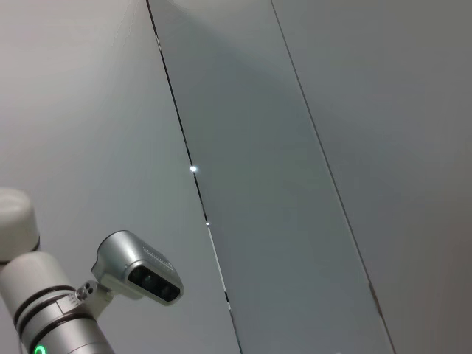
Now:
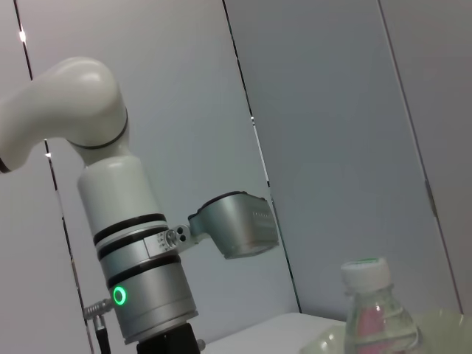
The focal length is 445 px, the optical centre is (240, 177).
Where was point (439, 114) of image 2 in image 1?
[374, 225]
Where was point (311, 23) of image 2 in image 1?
[261, 148]
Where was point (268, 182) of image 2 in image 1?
[225, 293]
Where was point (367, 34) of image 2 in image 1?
[309, 158]
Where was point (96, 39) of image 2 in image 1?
[63, 159]
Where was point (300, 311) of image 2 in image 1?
out of view
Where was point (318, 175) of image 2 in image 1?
[273, 281]
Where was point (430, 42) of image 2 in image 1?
[360, 166]
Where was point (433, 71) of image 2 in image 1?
[365, 189]
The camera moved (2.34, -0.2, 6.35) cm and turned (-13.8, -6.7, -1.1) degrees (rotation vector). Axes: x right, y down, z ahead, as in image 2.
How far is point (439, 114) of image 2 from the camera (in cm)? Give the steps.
In image 1: (374, 225)
Lens distortion: small
With the camera's turn undone = (374, 225) rotated by (13.8, 6.7, 1.1) degrees = (434, 120)
Parallax in y = 120 - 114 = 6 px, too small to triangulate
Estimated depth ~ 54.6 cm
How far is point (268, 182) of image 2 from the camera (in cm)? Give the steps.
In image 1: (225, 293)
Lens distortion: small
With the camera's turn undone = (225, 293) rotated by (13.8, 6.7, 1.1) degrees = (276, 184)
Parallax in x = 276 - 268 = 8 px, too small to triangulate
Estimated depth ~ 94.6 cm
